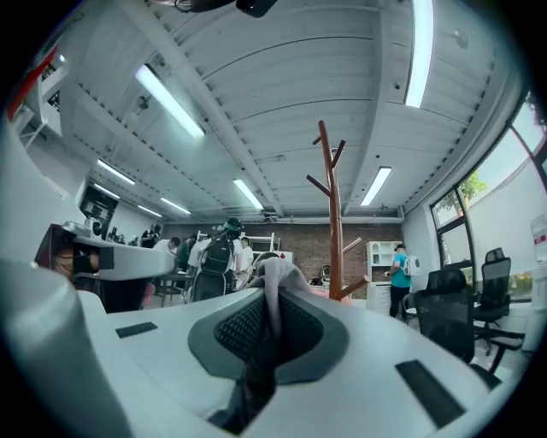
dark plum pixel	not in the image
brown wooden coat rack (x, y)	(333,219)
